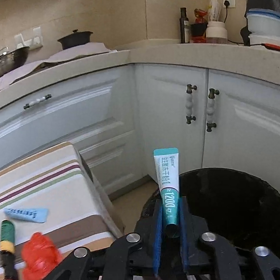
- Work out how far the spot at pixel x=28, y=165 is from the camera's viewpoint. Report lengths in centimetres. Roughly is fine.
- The spot at pixel x=28, y=165 sits about 32 centimetres away.
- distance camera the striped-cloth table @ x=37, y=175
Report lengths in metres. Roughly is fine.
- 0.28 metres.
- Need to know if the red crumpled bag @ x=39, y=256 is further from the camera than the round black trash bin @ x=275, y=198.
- No
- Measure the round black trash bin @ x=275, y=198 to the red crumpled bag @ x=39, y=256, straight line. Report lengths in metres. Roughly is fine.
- They're about 0.37 metres apart.
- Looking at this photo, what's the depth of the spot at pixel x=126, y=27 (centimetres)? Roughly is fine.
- 87 centimetres.
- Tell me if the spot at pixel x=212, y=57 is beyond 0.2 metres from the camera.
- Yes
